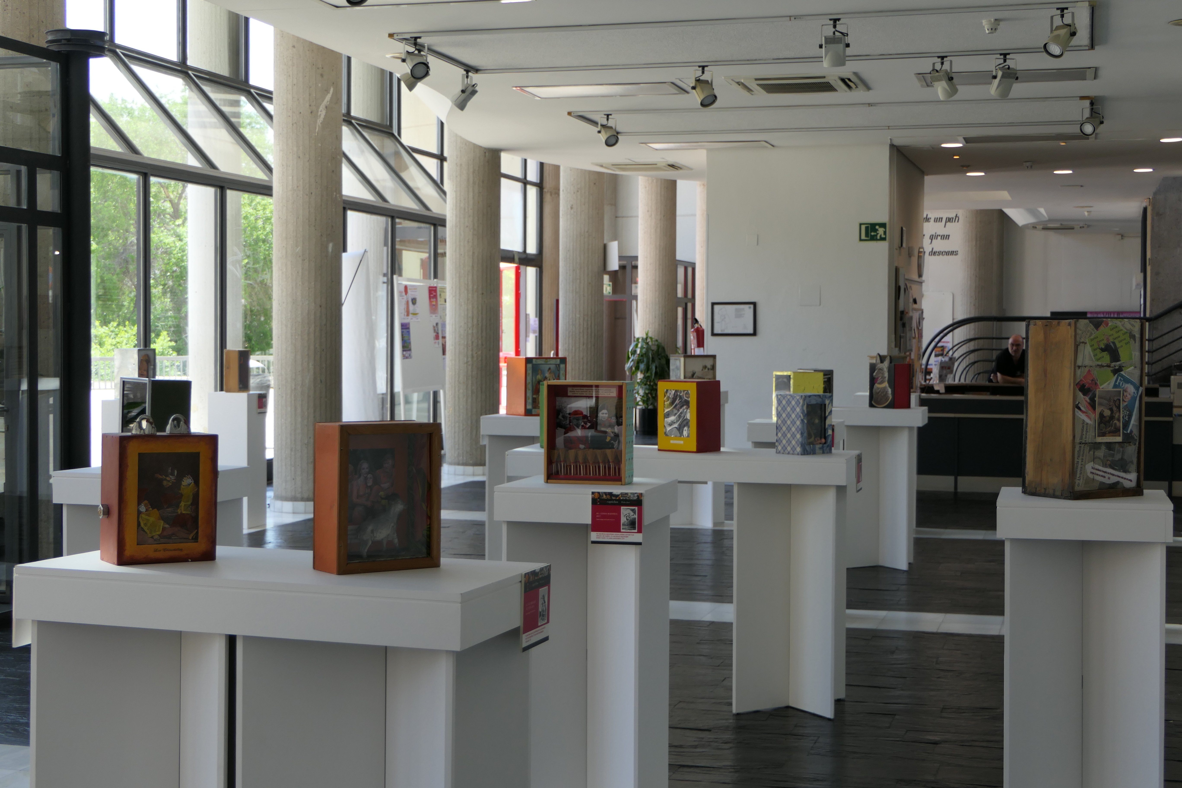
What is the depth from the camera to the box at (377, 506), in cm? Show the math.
Edges: (376, 421), (376, 571)
Physical size across the line of sight ≈ 30.5 cm
Apparent size = 571 - 421 = 150 px
Focal length ≈ 1670 px
Depth = focal length · physical size / apparent size = 1670 · 30.5 / 150 = 339.6 cm
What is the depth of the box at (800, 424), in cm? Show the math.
Edges: (803, 393), (803, 455)
Physical size across the line of sight ≈ 26.1 cm
Apparent size = 455 - 393 = 62 px
Depth = focal length · physical size / apparent size = 1670 · 26.1 / 62 = 703.0 cm
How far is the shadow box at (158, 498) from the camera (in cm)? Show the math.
Edges: (158, 434), (158, 563)
Physical size across the line of sight ≈ 28.3 cm
Apparent size = 563 - 434 = 129 px
Depth = focal length · physical size / apparent size = 1670 · 28.3 / 129 = 366.4 cm
